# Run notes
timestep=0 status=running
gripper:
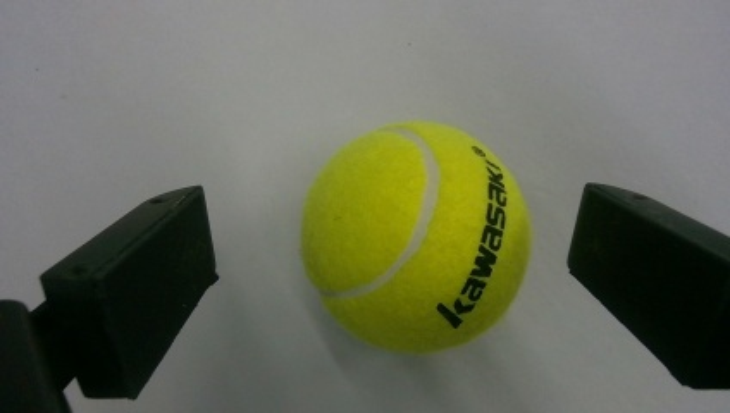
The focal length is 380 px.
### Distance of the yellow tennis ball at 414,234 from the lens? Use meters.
around 0.083m

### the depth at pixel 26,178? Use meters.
around 0.145m

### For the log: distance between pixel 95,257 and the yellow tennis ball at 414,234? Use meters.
around 0.059m

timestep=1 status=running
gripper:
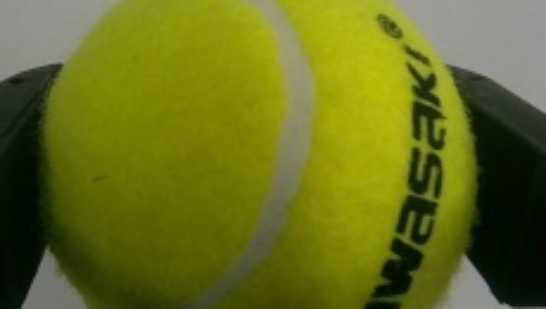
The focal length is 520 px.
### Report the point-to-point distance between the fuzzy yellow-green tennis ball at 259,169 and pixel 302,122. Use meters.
around 0.008m

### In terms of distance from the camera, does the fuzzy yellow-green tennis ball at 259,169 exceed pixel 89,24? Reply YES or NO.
NO

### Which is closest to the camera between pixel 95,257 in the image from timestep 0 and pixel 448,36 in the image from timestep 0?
pixel 95,257 in the image from timestep 0

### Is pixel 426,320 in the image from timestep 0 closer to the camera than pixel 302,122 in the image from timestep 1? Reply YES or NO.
NO

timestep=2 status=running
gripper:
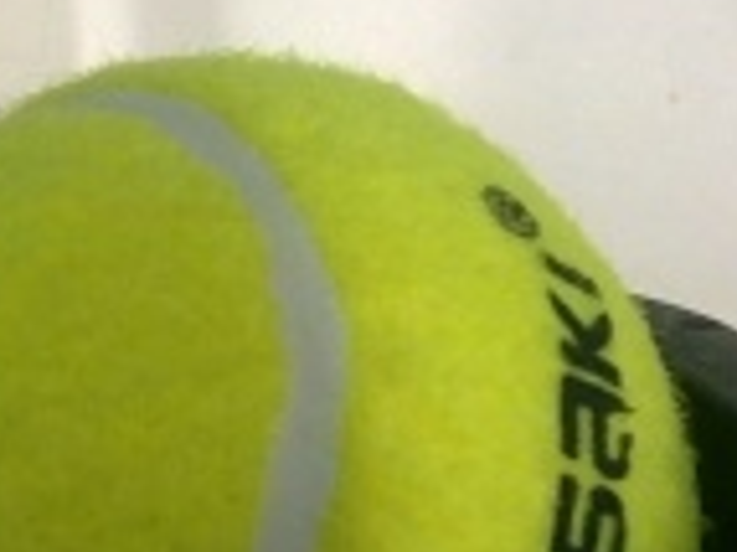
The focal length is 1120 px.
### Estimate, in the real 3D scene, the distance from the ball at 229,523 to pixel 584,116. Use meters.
around 0.249m

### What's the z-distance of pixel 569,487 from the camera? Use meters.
around 0.070m

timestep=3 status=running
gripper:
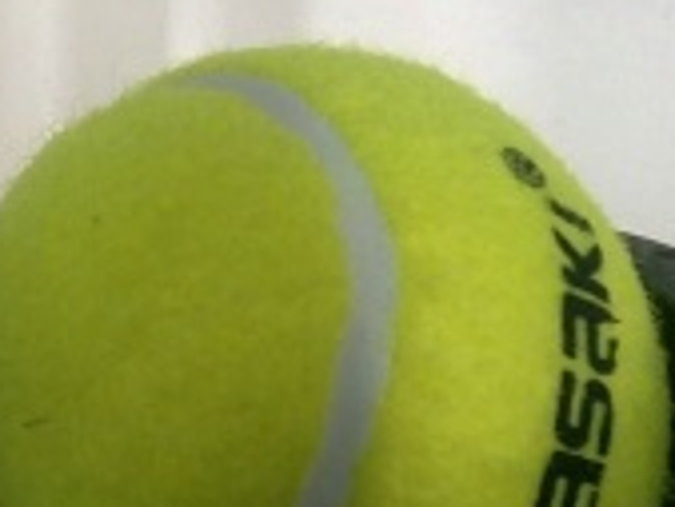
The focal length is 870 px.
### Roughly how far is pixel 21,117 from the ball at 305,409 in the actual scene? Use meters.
around 0.193m

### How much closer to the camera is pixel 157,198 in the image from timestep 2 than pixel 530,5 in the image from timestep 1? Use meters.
0.163m

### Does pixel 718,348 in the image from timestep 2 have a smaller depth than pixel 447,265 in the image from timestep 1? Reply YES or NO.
NO

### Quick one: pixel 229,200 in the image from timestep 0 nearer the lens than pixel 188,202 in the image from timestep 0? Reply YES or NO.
NO

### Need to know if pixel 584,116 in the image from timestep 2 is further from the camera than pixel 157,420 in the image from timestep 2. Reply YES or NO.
YES

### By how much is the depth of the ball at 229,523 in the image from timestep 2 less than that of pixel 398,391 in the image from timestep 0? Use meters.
0.074m

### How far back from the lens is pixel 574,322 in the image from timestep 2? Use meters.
around 0.075m

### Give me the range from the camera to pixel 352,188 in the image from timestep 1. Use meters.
around 0.066m

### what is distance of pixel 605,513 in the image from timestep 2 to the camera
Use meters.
around 0.072m

